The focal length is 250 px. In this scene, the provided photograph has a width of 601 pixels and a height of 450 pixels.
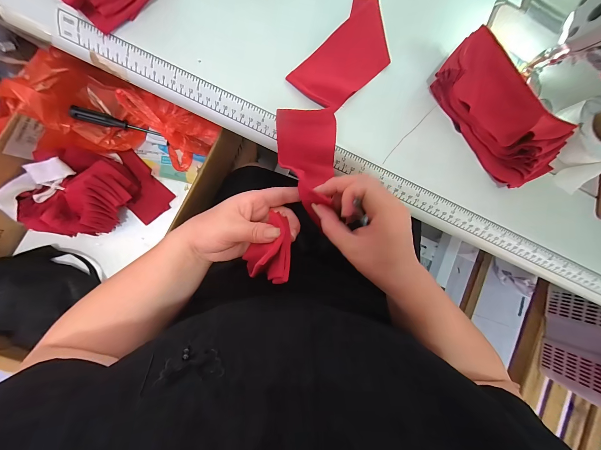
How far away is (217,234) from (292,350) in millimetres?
129

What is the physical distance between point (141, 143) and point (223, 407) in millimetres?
537

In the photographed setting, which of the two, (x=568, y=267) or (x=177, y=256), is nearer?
(x=177, y=256)

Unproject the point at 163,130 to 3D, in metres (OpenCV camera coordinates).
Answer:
(-0.247, -0.170, 0.458)

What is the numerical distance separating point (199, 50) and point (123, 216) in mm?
417

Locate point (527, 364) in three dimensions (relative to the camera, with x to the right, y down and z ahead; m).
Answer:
(0.587, 0.362, 0.657)

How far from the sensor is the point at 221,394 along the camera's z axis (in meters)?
0.17

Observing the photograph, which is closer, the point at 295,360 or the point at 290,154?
the point at 295,360

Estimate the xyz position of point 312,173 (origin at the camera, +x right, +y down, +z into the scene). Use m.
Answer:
(0.014, -0.063, 0.307)

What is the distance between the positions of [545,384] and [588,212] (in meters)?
0.54

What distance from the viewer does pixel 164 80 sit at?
0.28 metres

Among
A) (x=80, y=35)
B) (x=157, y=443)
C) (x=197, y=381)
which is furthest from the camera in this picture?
(x=80, y=35)

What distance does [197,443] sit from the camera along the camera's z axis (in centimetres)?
14.5

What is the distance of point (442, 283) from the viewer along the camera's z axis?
100.8 cm

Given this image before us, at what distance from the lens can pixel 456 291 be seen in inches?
42.50

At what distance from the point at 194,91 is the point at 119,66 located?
84mm

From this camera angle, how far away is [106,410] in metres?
0.15

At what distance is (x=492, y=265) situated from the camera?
1.08 meters

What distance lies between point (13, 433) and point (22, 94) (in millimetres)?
518

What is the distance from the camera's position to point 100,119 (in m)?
0.47

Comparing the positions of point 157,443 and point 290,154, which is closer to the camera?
point 157,443

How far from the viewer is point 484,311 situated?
1205 mm

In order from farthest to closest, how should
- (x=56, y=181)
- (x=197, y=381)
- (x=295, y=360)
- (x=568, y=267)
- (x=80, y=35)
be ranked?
(x=56, y=181), (x=568, y=267), (x=80, y=35), (x=295, y=360), (x=197, y=381)
